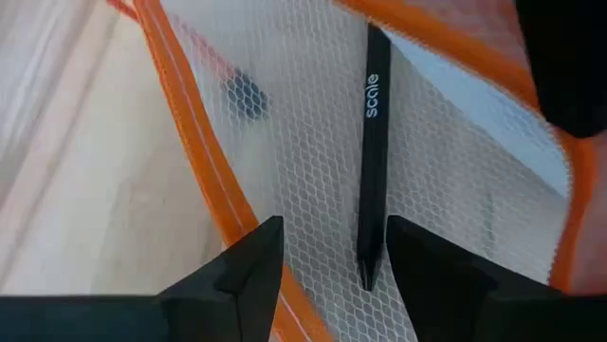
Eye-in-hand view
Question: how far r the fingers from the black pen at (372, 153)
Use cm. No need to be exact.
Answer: 3

